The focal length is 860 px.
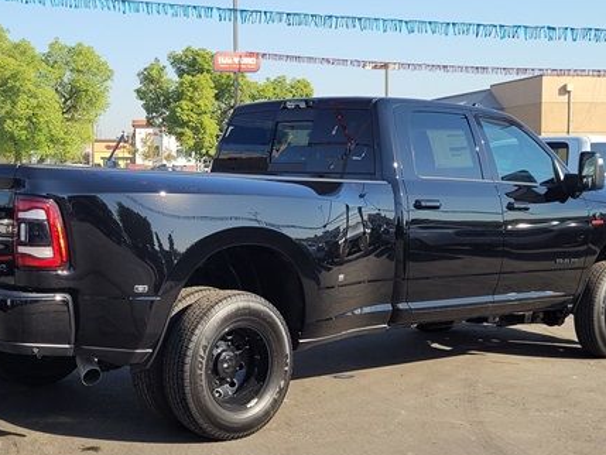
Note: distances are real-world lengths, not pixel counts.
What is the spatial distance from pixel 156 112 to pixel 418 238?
2021 inches

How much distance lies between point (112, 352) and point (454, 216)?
8.70ft

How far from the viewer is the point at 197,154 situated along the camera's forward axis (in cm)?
5207

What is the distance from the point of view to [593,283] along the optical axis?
283 inches

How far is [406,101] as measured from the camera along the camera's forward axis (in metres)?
6.02

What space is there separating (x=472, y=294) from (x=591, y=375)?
141 centimetres

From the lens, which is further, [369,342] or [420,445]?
[369,342]

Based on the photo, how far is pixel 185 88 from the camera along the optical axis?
169 ft

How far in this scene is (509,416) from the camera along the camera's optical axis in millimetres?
5583

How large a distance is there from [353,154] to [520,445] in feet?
7.09

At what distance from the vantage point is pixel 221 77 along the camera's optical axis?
5424cm

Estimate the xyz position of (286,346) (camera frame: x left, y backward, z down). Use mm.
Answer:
(100, -5006, 696)

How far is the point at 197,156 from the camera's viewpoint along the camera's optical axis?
171 ft

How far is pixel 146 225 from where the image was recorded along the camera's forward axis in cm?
433

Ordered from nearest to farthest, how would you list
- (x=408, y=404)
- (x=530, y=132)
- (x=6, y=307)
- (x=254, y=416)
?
1. (x=6, y=307)
2. (x=254, y=416)
3. (x=408, y=404)
4. (x=530, y=132)

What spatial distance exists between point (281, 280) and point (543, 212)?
244cm

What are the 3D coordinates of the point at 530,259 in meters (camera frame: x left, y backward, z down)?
(-1.70, -6.53, 0.24)

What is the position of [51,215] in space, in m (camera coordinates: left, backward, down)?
(1.22, -4.11, -0.06)

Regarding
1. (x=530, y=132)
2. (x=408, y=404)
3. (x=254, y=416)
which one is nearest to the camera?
(x=254, y=416)

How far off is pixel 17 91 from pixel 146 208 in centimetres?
4691

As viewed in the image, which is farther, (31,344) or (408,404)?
(408,404)

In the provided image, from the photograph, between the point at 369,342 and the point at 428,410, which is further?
the point at 369,342

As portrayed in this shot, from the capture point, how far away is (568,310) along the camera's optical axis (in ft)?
23.6
